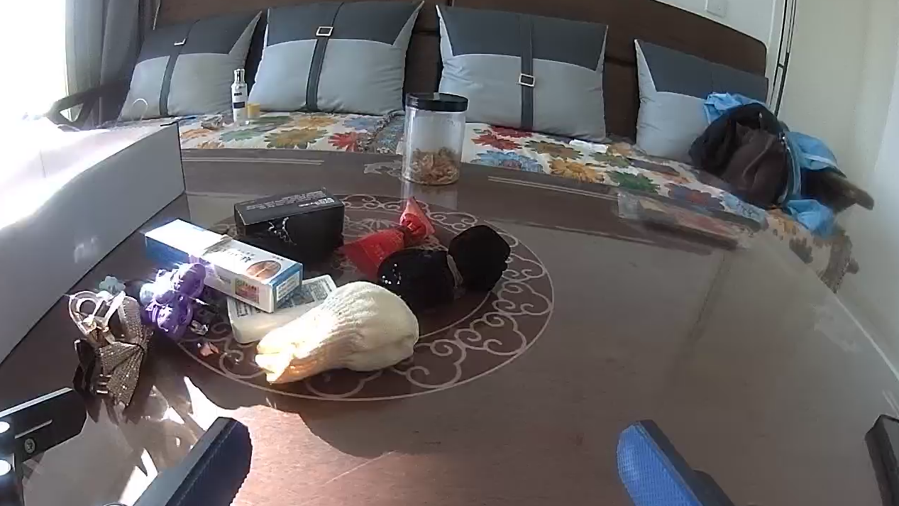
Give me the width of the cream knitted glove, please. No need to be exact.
2 inches
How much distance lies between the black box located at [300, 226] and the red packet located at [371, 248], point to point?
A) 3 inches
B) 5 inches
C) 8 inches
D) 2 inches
A
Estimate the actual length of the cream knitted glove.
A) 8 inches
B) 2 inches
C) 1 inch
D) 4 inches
D
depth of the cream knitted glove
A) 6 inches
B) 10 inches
B
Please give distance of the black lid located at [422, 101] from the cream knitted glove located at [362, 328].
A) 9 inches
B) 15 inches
B
